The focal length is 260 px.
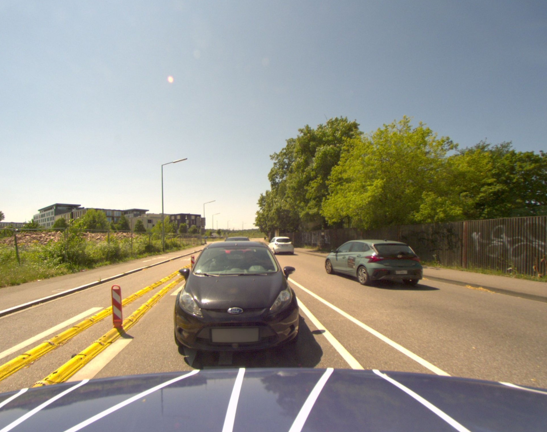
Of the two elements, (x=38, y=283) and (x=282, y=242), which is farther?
(x=282, y=242)

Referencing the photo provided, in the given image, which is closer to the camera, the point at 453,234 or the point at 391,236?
the point at 453,234

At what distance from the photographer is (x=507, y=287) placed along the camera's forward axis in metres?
8.75

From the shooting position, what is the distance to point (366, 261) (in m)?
8.29

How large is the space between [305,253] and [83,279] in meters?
17.7

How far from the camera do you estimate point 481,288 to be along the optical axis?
855 cm

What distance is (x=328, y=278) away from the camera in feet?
34.9

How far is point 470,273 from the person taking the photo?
11.2 meters

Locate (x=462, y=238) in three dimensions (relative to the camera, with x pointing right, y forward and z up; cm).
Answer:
(786, 1208, -102)

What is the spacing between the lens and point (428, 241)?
13.8m

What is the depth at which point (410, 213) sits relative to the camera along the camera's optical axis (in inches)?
646

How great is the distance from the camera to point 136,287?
8.22 meters

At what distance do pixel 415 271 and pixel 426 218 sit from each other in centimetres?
770

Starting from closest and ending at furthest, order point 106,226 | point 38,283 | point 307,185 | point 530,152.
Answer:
point 38,283 → point 307,185 → point 530,152 → point 106,226

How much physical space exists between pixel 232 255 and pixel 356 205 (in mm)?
11439

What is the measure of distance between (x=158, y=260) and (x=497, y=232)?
57.4 ft

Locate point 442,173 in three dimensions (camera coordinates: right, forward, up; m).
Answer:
(8.42, 14.72, 2.09)

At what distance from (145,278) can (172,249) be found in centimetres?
1789

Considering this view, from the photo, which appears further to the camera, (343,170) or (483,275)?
(343,170)

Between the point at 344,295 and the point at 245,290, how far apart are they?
481 centimetres

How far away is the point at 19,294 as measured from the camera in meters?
6.68

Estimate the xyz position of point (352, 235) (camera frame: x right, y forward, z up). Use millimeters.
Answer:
(5918, 21210, -1575)

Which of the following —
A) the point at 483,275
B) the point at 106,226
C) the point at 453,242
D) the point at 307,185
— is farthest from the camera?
the point at 106,226
